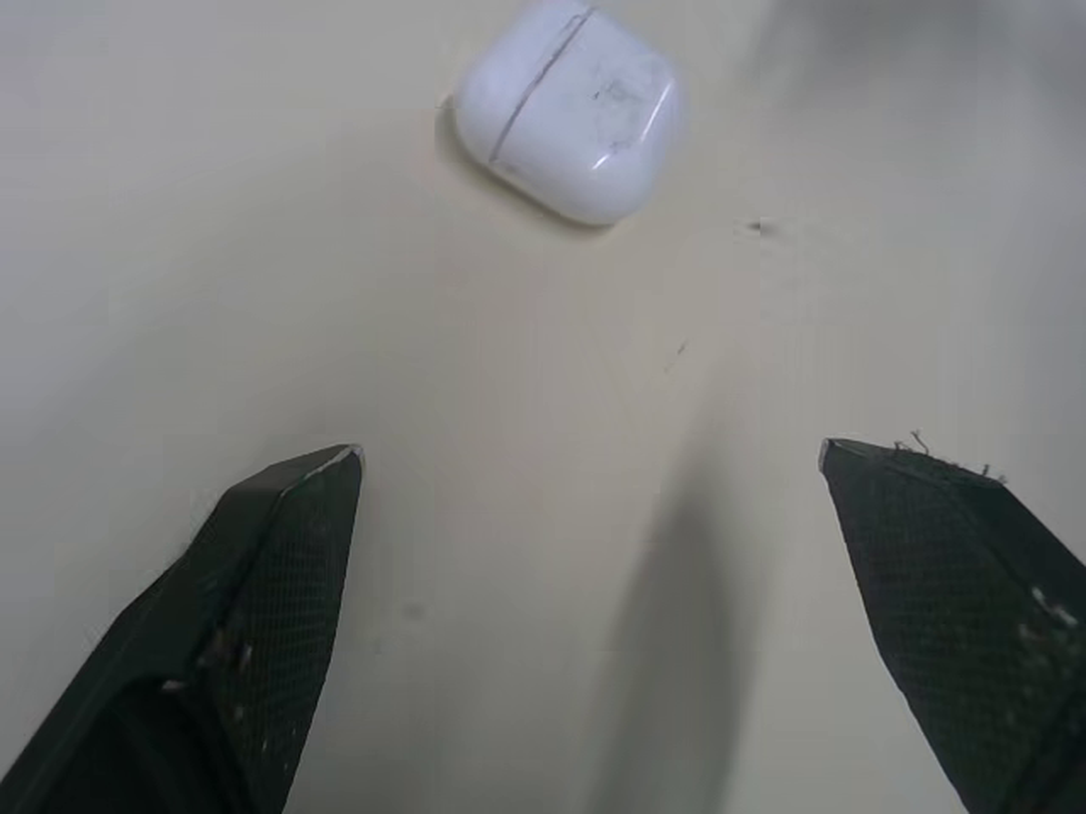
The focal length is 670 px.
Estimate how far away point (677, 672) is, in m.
0.12
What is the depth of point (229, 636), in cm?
6.1
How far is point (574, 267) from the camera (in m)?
0.15
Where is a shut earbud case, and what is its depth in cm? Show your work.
Location: (569, 111)
Endpoints: (485, 54), (660, 164)
Apparent size = √((660 - 485)² + (164 - 54)²) = 207 px
Actual size ≈ 4.4 cm
Distance = focal length · actual size / apparent size = 670 · 4.4 / 207 = 14.2 cm
